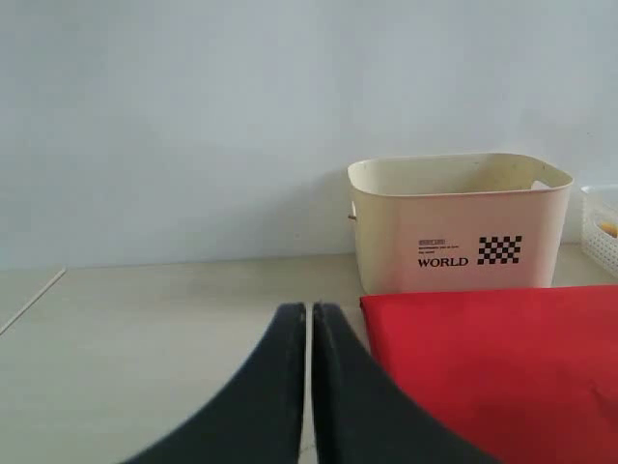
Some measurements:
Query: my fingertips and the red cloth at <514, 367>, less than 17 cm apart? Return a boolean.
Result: False
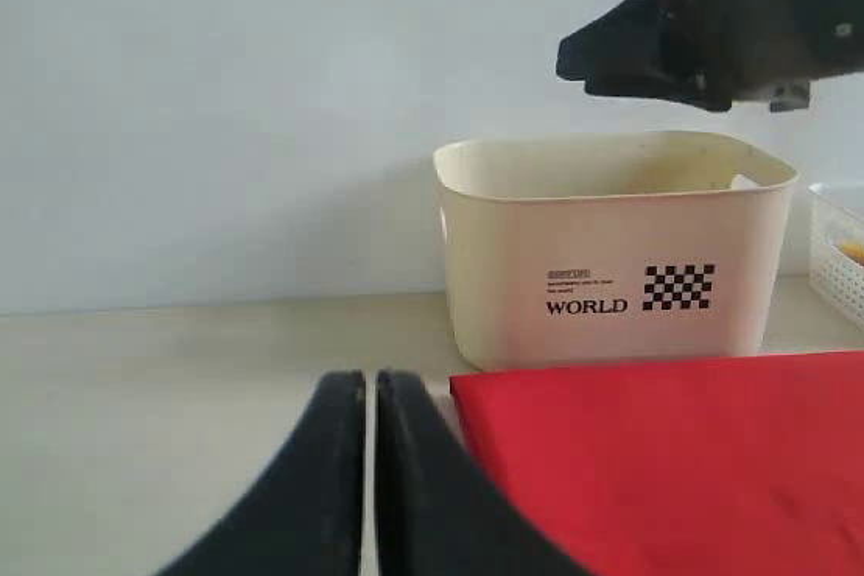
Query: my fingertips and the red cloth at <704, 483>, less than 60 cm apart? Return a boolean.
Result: True
